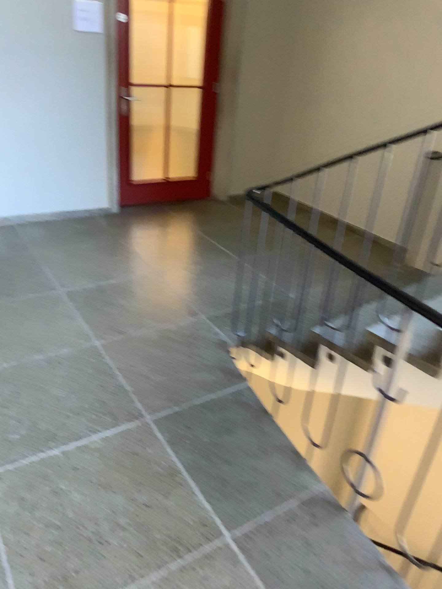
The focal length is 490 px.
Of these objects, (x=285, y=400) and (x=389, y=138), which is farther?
(x=389, y=138)

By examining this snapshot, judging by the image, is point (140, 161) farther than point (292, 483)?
Yes

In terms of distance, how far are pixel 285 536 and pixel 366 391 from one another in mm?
733

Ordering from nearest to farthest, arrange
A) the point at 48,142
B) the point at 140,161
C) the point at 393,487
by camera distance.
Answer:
1. the point at 393,487
2. the point at 48,142
3. the point at 140,161

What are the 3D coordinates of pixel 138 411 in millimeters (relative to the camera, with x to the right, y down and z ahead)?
(-380, 574, 2268)

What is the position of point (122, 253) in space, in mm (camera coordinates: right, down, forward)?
(-773, -276, 3857)

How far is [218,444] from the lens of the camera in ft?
6.97

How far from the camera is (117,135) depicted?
14.3 feet

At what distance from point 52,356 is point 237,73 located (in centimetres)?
333

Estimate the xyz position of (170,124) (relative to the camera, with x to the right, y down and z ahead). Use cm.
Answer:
(-47, -156, 467)

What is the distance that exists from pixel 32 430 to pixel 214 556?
3.10ft

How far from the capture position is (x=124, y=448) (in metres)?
2.06

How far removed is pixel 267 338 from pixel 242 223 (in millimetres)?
2169

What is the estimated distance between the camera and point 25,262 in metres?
3.57

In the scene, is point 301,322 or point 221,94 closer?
point 301,322

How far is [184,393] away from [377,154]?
120 inches

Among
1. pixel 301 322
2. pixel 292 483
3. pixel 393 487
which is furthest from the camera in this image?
pixel 301 322

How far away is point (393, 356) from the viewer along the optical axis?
2273mm

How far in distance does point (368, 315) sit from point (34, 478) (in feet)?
5.98

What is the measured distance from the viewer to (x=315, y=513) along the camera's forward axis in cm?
185

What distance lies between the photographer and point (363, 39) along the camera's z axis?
4277 mm

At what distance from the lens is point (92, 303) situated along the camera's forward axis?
3.12 m

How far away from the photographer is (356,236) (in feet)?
15.2
